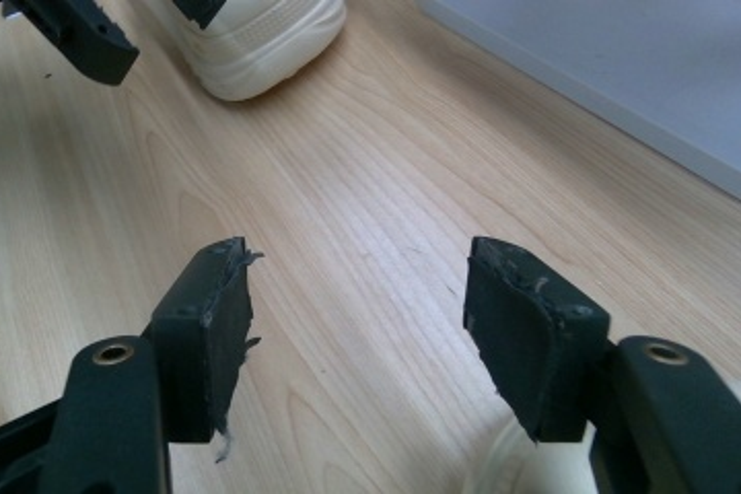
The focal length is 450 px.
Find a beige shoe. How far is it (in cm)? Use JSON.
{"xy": [264, 36], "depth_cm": 24.5}
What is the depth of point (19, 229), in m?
0.258
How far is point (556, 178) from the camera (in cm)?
21.0
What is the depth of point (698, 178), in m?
0.197
